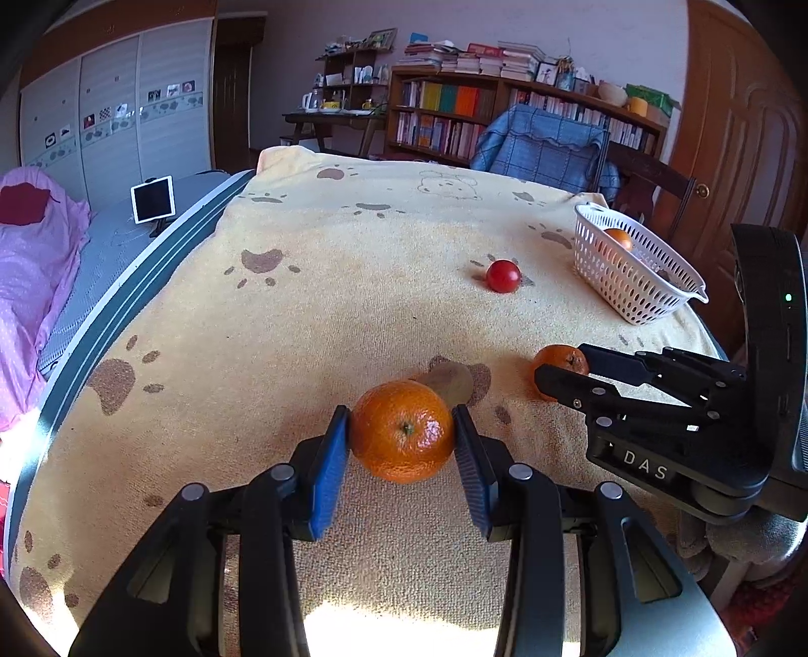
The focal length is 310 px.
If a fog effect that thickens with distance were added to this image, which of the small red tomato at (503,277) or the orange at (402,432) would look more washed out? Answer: the small red tomato
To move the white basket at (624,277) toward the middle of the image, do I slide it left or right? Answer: left
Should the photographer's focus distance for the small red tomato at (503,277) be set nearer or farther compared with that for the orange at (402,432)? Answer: farther
